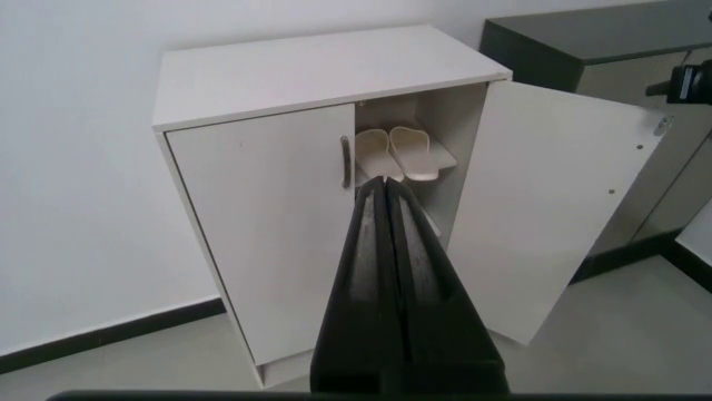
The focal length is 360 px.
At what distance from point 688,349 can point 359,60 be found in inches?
52.89

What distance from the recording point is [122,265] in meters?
0.866

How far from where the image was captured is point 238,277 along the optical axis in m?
0.617

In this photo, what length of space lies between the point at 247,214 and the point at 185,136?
148 millimetres

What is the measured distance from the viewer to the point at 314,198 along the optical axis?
56.3 centimetres

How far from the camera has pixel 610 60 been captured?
61.9cm

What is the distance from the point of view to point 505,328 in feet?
2.962

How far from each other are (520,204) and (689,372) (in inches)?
36.76

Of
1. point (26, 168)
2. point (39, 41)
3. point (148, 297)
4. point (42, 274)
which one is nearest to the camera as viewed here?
point (39, 41)

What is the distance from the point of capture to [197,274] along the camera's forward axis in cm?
96.1

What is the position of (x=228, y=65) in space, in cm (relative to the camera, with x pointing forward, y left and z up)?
(54.8, 18.9, 21.0)

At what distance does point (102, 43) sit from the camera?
58.7 cm

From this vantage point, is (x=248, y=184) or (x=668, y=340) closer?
(x=248, y=184)

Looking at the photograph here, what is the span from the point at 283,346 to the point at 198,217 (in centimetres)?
43.7

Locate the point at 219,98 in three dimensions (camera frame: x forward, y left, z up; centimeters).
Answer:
(45.7, 16.8, 13.3)

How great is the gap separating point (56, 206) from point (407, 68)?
2.386 ft

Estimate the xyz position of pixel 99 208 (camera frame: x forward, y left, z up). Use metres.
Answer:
(0.756, 0.529, -0.007)

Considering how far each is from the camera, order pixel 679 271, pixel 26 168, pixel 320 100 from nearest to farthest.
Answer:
1. pixel 320 100
2. pixel 26 168
3. pixel 679 271

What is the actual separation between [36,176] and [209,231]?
1.383 feet

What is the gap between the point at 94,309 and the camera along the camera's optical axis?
0.922 metres

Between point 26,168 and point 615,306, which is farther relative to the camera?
point 615,306

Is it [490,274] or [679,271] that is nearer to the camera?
[490,274]

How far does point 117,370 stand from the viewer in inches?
37.74
